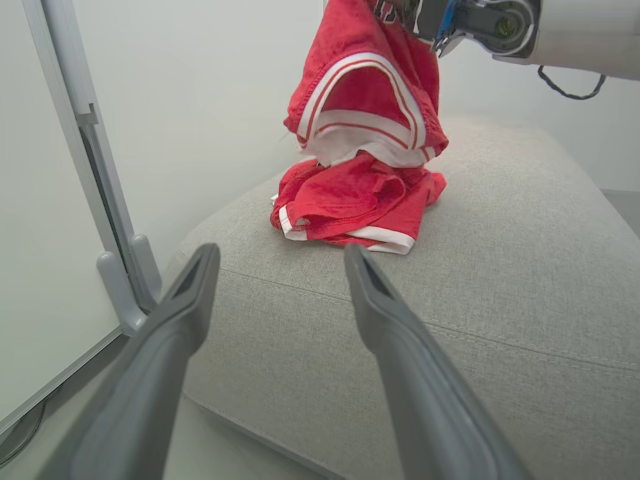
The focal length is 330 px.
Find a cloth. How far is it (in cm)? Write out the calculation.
Location: (359, 201)
Edges: (279, 189), (423, 209)
Apparent size = sqrt((423 - 279)^2 + (209 - 189)^2) = 145 px
Real size ≈ 16.0 cm
Depth = focal length * real size / apparent size = 330 * 16.0 / 145 = 36.4 cm
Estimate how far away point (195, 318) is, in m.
0.083
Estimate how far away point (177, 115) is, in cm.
71.6
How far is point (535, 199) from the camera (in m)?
0.389
